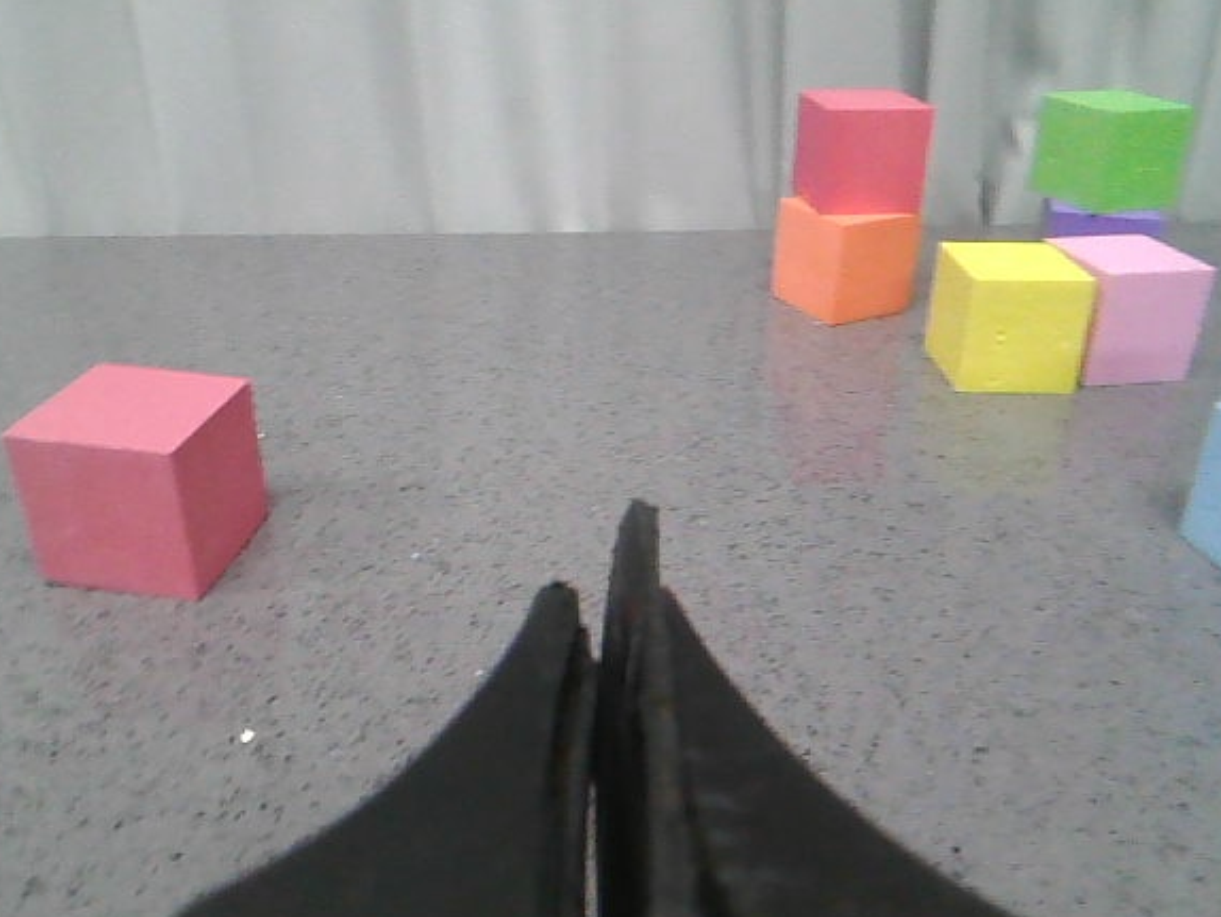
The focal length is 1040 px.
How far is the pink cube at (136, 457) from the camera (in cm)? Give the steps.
True size ≈ 8.1 cm
Opposite edges: (121, 591), (147, 369)
Size in pixels = √((147 − 121)² + (591 − 369)²) = 224 px
Depth = focal length × true size ÷ size in pixels = 1040 × 8.1 ÷ 224 = 37.6 cm
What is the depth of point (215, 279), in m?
0.669
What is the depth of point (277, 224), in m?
0.751
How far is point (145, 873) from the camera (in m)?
0.268
